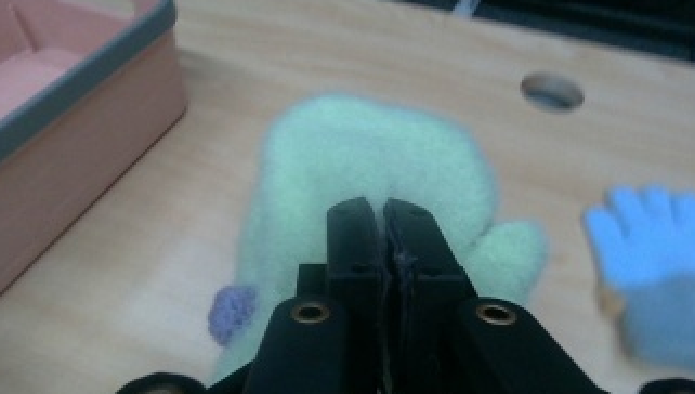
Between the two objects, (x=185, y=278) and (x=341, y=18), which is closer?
(x=185, y=278)

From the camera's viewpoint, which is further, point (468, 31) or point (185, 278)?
point (468, 31)

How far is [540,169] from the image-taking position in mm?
331

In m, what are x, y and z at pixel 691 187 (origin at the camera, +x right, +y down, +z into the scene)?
(0.232, -0.006, 0.325)

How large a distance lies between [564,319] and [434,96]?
198mm

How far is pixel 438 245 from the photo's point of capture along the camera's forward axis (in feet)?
0.29

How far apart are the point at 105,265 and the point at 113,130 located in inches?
3.26

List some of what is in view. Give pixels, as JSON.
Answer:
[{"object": "held green mitten", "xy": [373, 180]}]

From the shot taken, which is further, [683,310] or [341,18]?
[341,18]

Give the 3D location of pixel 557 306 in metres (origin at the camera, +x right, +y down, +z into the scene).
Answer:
(0.116, 0.061, 0.261)

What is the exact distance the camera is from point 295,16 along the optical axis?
0.45 meters

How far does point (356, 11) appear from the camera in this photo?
463 mm

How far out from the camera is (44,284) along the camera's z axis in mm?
255

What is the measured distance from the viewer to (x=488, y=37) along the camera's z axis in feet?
1.44

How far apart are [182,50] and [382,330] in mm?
393

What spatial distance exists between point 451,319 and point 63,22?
0.41 meters

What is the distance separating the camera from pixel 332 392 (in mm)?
55

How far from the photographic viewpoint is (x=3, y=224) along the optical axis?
9.16 inches
